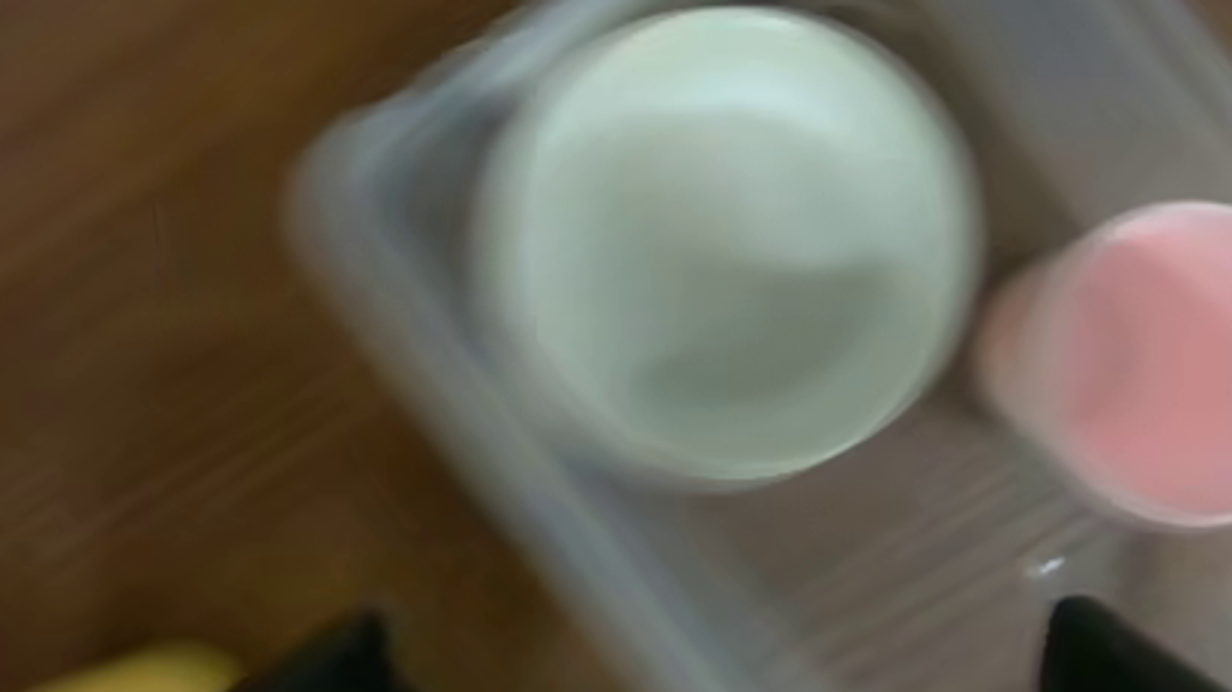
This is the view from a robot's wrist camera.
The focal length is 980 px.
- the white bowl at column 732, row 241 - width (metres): 0.121
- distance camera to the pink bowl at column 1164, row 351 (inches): 8.8
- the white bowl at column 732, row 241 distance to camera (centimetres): 26.3
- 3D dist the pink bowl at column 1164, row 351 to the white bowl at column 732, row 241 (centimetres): 11.1
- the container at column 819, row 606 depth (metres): 0.320
